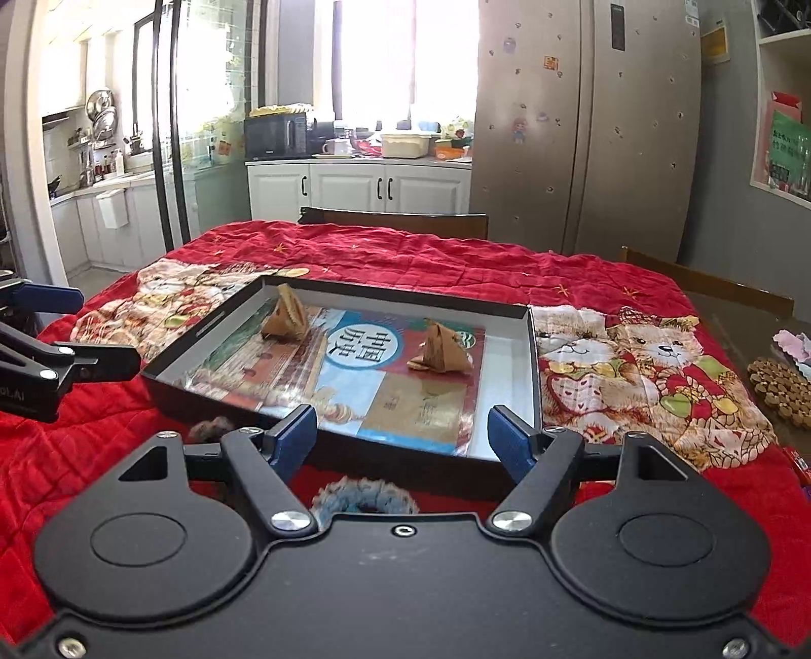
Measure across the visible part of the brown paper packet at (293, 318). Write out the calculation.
Real size ≈ 3.9 cm
Opposite edges: (273, 310), (308, 324)
Apparent size = √((308 − 273)² + (324 − 310)²) = 38 px
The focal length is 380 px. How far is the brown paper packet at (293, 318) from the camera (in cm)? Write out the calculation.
Depth = focal length × real size / apparent size = 380 × 3.9 / 38 = 39.0 cm
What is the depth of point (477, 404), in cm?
30.5
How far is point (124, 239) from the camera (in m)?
2.425
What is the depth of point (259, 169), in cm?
203.0
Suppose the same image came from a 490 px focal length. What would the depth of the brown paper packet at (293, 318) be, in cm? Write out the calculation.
Depth = focal length × real size / apparent size = 490 × 3.9 / 38 = 50.3 cm
